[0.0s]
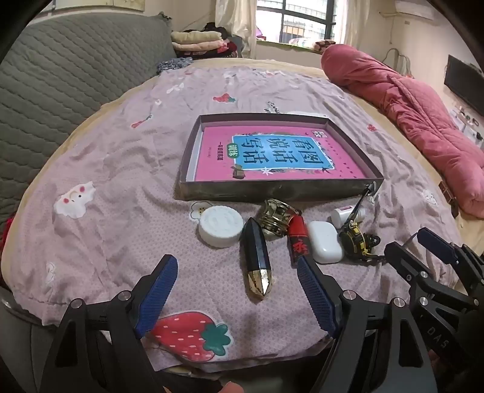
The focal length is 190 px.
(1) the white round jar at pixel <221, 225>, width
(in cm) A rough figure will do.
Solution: about 5 centimeters
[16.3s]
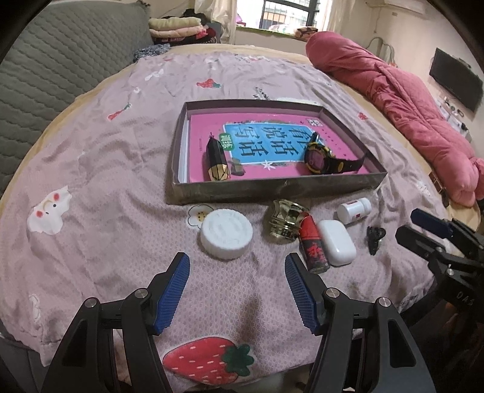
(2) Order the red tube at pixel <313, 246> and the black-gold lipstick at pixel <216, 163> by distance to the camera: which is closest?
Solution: the red tube
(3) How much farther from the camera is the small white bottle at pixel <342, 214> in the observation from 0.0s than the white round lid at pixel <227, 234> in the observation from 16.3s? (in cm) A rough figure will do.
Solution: 5 centimeters
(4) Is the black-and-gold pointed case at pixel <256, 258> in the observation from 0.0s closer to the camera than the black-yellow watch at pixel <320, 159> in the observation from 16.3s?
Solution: yep
